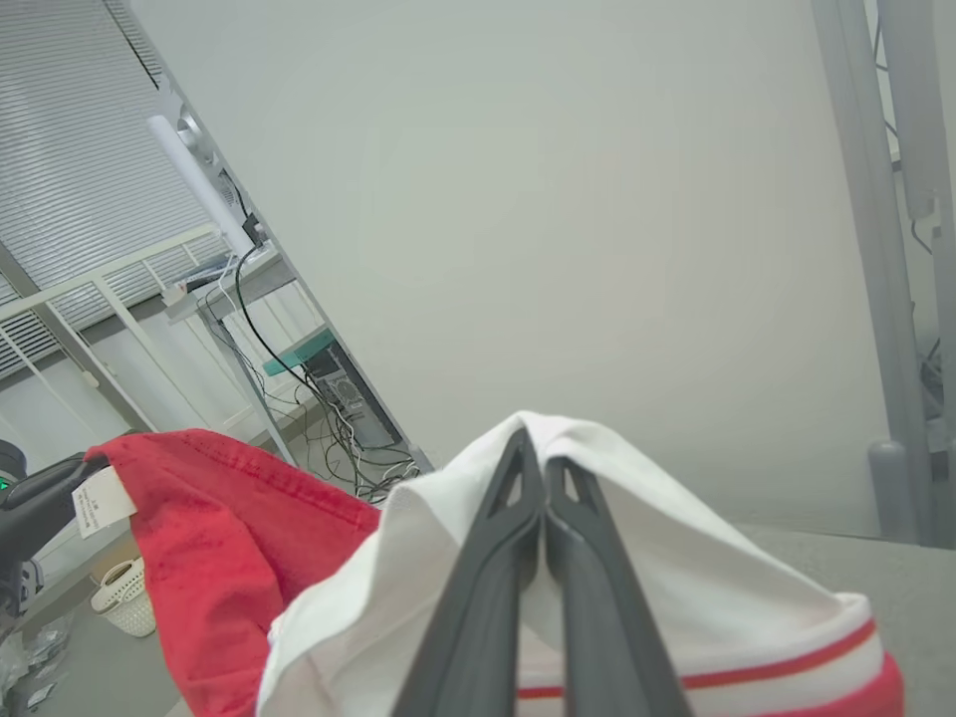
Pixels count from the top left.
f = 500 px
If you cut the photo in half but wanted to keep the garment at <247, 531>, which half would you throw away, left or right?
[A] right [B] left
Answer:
[A]
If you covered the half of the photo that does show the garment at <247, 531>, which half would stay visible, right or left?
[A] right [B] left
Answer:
[A]
